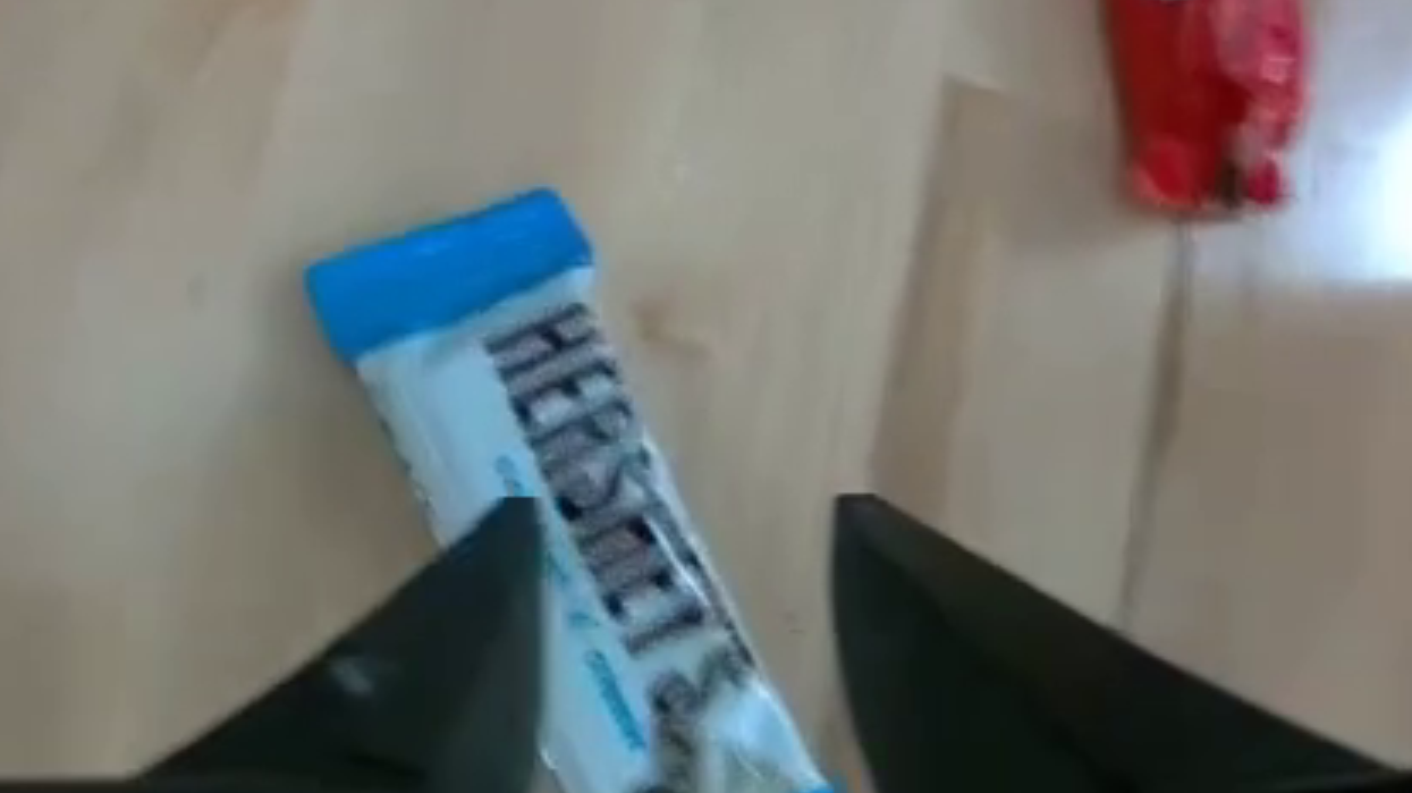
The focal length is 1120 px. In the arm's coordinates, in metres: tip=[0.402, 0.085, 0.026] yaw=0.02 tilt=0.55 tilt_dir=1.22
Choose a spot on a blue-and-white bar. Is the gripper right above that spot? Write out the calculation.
Blue-and-white bar: pixel (586, 563)
Going straight down, the gripper lands at: (655, 554)
Offset right in the image ~ -0.009 m
Offset up in the image ~ -0.001 m
Image right, in the arm's axes = (cos(yaw), sin(yaw)) = (cos(0.02), sin(0.02)) = (1.000, 0.020)
Image up, in the arm's axes = (-sin(yaw), cos(yaw)) = (-0.020, 1.000)
Move = offset right * image right + offset up * image up = -0.009 * (1.000, 0.020) + (-0.001) * (-0.020, 1.000) = (-0.009, -0.001) m
Goal = tip + move = (0.402, 0.085) + (-0.009, -0.001) = (0.393, 0.084) m
Length of the move = sqrt((-0.009)**2 + (-0.001)**2) = 0.009 m
Lined up (within 0.02 m)? 0.009 < 0.02, so yes
